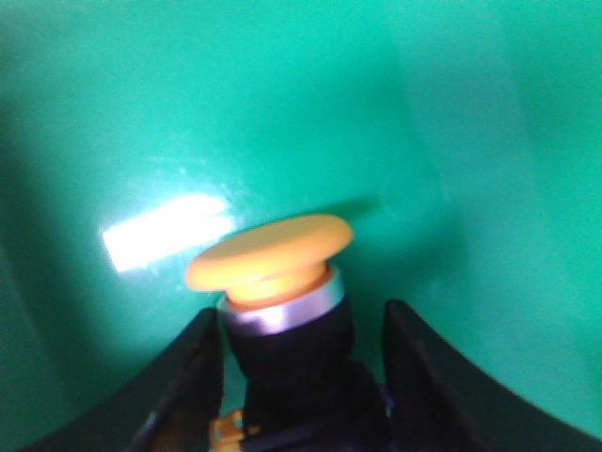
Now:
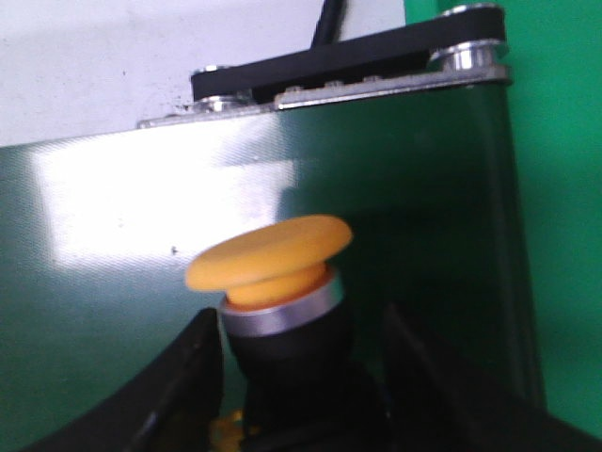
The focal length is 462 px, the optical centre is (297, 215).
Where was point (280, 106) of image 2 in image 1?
out of view
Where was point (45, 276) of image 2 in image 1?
out of view
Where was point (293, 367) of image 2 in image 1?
moved
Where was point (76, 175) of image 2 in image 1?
out of view
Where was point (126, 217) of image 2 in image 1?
out of view
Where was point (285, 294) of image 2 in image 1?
moved
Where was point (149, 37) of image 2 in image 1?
out of view
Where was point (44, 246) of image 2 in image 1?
out of view
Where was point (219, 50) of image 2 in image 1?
out of view
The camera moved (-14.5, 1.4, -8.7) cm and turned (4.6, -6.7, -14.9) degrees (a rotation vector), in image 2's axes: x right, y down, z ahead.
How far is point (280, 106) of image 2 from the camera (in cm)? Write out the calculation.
Same point in image 1: out of view, so can't triangulate
Depth ~ 16.3 cm
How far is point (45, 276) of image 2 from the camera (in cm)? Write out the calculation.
Same point in image 1: out of view, so can't triangulate
Depth ~ 16.6 cm
